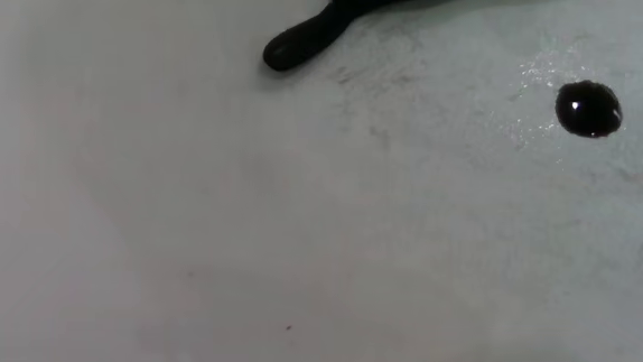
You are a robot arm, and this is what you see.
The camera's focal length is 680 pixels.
Input: Do you know how wide the stain at x=588, y=110 is, in centimeters?
Output: About 2.5 cm
